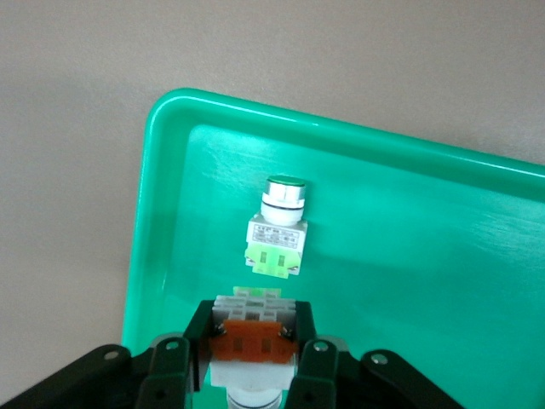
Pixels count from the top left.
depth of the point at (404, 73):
207 millimeters
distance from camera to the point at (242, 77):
223 millimeters
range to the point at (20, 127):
257 millimeters
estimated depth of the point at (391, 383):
97 millimeters
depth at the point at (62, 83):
244 millimeters
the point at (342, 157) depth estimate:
223 millimeters
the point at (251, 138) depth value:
231 millimeters
